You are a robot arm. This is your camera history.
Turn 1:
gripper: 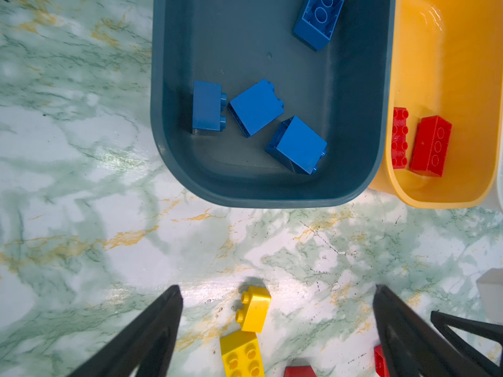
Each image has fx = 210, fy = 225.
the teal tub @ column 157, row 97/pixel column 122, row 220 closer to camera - The teal tub @ column 157, row 97.
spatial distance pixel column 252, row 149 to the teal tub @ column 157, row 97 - 9.6 centimetres.
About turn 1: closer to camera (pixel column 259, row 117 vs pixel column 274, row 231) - Pixel column 259, row 117.
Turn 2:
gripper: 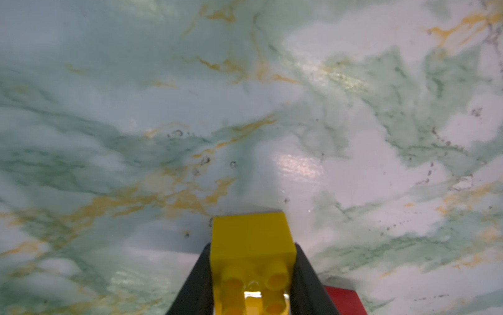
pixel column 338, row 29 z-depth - 6.6 centimetres.
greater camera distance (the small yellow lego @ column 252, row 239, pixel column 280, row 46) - The small yellow lego @ column 252, row 239.
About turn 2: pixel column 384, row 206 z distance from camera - 10.9 centimetres.
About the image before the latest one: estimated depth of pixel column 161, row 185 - 18.5 centimetres.
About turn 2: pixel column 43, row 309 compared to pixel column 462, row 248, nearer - Pixel column 43, row 309.
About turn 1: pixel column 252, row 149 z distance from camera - 19.7 centimetres.
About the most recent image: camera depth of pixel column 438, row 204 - 11.4 centimetres.
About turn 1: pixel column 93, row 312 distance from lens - 18.2 centimetres.
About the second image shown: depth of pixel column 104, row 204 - 8.5 centimetres.
